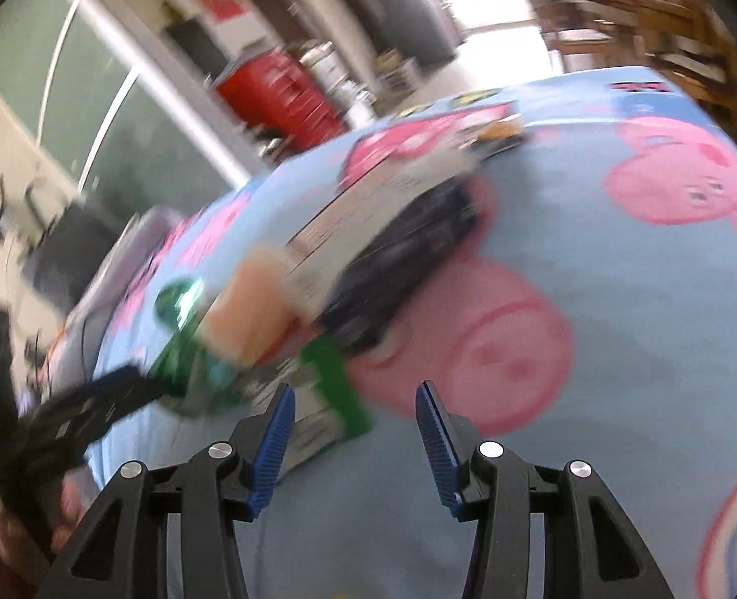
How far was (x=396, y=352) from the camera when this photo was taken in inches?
6.71

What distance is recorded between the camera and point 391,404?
15.5 cm

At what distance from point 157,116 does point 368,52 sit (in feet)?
9.994

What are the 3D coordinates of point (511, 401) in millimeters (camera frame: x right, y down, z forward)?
(65, 45, 126)

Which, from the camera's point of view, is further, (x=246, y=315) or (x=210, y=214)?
(x=210, y=214)

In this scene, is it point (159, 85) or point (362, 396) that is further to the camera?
point (159, 85)

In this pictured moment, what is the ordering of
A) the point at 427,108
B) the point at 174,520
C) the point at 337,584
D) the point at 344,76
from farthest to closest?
1. the point at 344,76
2. the point at 427,108
3. the point at 174,520
4. the point at 337,584

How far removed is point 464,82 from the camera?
2.220m

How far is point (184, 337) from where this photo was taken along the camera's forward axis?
0.180 meters

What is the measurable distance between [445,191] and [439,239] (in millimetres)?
27

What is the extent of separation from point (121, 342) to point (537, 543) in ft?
2.079

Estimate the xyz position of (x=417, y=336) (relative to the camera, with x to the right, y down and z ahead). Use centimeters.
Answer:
(2.7, 2.0, 17.0)

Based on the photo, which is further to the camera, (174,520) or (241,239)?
(241,239)

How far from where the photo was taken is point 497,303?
0.512 feet

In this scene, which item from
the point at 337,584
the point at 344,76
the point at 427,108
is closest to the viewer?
the point at 337,584

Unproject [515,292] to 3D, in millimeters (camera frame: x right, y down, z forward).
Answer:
(79, -4, 154)

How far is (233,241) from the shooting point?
384 millimetres

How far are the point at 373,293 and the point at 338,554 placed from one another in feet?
0.454

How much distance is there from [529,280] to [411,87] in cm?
318.0

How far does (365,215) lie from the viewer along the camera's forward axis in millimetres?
168

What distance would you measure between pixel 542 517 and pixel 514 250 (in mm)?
141

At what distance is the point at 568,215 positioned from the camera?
16.1 centimetres

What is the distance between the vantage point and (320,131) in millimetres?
1258
